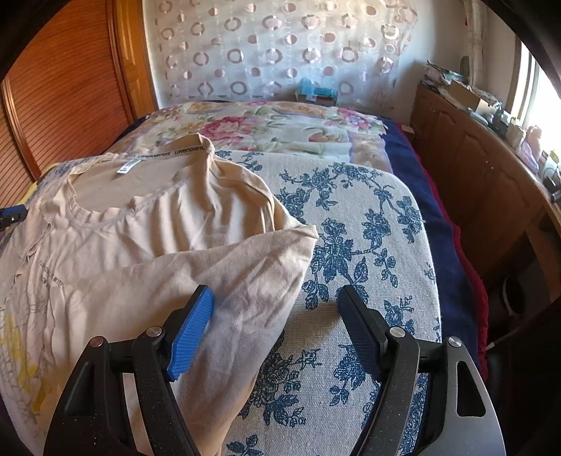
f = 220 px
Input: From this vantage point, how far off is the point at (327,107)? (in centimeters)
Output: 104.9 centimeters
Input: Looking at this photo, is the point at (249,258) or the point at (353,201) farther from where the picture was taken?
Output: the point at (353,201)
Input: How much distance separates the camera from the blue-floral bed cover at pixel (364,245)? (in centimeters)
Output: 14.5 centimeters
